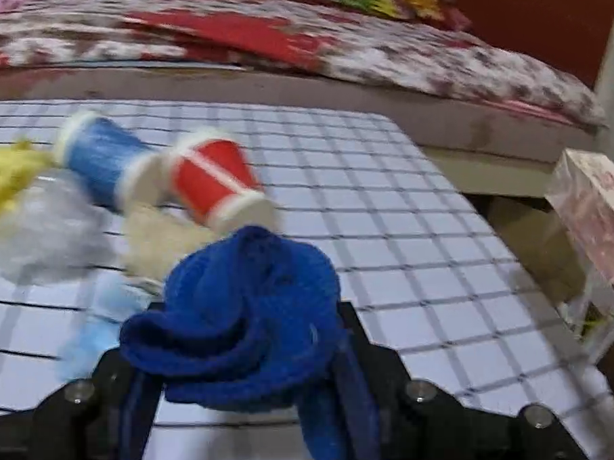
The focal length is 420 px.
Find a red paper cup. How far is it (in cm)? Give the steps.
Location: (212, 179)
Opposite edges: (187, 209), (251, 171)
Span in pixels = sqrt((251 - 187)**2 + (209 - 171)**2) = 74 px
Physical span ~ 5.3 cm
Distance from the camera = focal length * physical span / span in pixels = 420 * 5.3 / 74 = 30.1 cm
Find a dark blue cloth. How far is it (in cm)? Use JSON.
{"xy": [246, 335], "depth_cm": 8.7}
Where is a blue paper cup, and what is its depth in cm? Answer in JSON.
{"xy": [118, 170], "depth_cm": 29.6}
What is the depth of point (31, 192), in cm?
25.7
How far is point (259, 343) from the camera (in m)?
0.086
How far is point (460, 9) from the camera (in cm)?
129.3
